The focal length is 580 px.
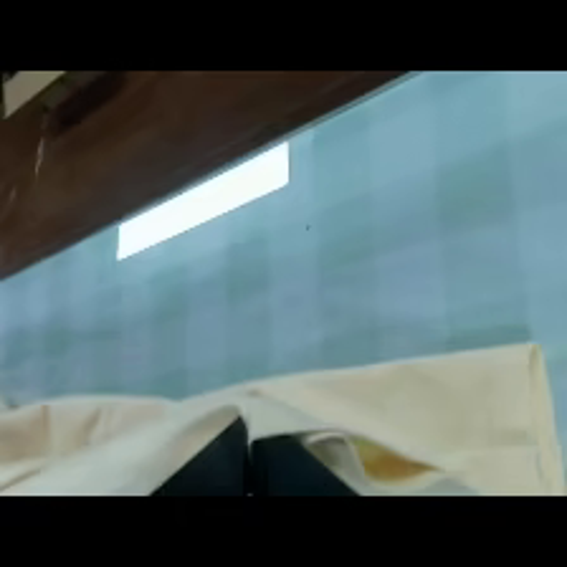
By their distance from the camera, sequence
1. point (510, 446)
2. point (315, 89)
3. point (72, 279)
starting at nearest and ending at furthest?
point (510, 446), point (315, 89), point (72, 279)

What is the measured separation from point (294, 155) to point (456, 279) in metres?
0.138

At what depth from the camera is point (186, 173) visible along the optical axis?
44.3 cm

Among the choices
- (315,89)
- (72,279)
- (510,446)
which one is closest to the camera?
(510,446)

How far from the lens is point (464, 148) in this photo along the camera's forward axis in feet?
0.994

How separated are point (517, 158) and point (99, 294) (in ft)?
1.120

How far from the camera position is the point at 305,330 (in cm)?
35.7

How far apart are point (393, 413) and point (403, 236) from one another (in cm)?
9.7

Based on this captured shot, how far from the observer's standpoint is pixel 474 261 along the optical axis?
294 mm

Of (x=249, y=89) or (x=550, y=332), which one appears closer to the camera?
(x=550, y=332)

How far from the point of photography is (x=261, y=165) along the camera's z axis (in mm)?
394

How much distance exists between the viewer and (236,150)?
411mm

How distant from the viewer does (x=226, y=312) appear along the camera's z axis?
402 mm

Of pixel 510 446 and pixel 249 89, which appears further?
pixel 249 89

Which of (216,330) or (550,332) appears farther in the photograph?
(216,330)

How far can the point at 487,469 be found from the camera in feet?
0.888

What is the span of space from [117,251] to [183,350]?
0.393 ft

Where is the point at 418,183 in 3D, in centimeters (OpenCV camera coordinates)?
(9.5, -7.2, 31.8)

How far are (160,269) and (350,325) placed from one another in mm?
176

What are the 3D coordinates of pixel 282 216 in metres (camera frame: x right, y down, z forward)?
(0.023, -0.064, 0.378)

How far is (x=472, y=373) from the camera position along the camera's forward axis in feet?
0.928

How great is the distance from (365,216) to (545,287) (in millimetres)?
106

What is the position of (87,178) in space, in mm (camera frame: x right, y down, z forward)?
(-144, -124, 524)
